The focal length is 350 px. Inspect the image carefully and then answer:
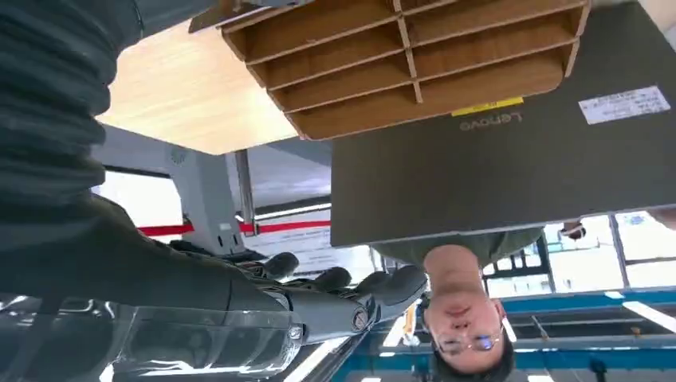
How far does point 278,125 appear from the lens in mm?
647

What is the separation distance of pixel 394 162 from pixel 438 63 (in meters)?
0.148

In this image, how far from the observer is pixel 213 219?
147.0 cm

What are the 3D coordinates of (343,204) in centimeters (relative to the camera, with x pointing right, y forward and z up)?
(0.4, 36.7, -1.1)

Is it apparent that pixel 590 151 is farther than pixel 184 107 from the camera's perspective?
No

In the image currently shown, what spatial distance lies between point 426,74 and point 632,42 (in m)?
0.276

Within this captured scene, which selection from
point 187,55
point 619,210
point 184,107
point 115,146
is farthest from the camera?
point 115,146

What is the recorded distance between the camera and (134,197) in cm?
339.7

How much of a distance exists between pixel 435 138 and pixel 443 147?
0.046 ft

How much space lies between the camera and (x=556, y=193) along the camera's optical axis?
305mm

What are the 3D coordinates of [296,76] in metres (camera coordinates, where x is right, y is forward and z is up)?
(-0.029, 0.238, 0.082)

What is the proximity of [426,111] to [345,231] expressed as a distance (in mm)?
149

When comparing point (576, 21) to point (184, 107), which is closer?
point (576, 21)

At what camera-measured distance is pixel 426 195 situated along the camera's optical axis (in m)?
0.341

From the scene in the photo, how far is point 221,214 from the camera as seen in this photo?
1.514m

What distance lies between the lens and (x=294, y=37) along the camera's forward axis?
0.214 meters

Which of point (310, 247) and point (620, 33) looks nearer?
point (620, 33)

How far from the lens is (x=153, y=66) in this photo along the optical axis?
1.290 ft

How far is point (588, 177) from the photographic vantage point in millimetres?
302

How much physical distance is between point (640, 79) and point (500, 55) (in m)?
0.216

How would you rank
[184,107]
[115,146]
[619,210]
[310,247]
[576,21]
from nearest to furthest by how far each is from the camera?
[576,21] → [619,210] → [184,107] → [115,146] → [310,247]

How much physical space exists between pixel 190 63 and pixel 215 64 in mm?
29

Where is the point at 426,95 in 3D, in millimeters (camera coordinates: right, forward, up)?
(65, 258, 74)
